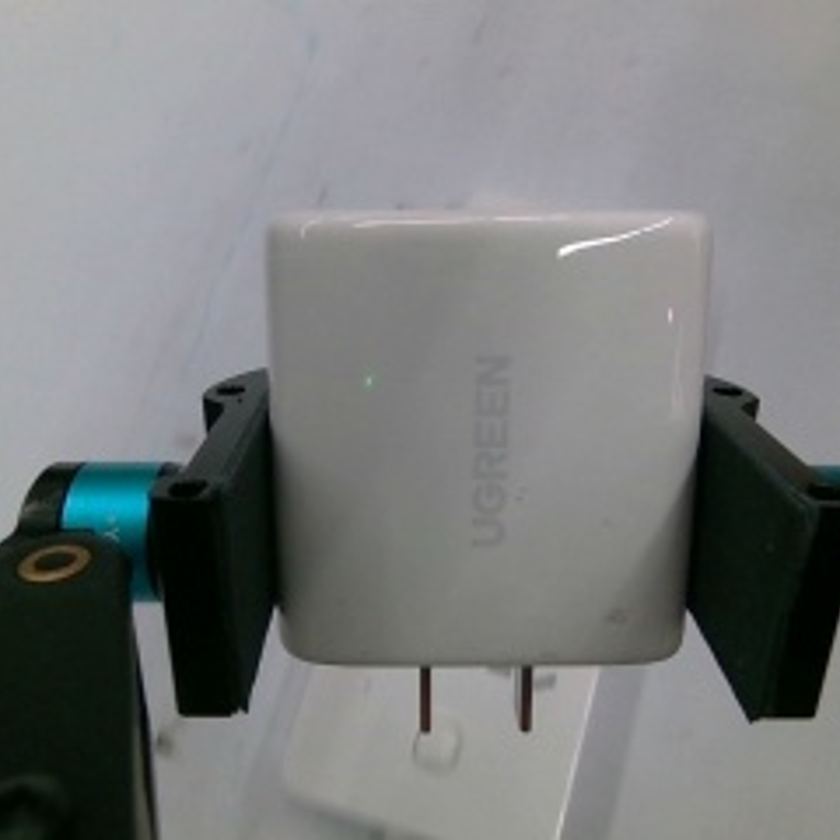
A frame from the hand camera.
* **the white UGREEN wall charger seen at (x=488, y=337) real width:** 49 millimetres
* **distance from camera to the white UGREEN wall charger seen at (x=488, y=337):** 85 millimetres
